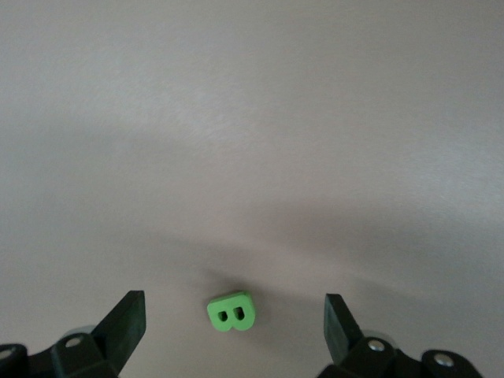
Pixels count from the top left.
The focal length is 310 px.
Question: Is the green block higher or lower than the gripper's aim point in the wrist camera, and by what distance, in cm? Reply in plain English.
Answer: The up/down offset of the green block from the tool axis, in the tool frame, is 2.7 cm down.

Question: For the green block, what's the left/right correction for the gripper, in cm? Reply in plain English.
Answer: I need to move sideways to line up with the green block, and the move is 0.7 cm to the left.

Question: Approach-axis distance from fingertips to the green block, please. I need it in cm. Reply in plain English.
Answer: Depth-wise, along the approach, the green block lies in front of the fingers by 4.9 cm.

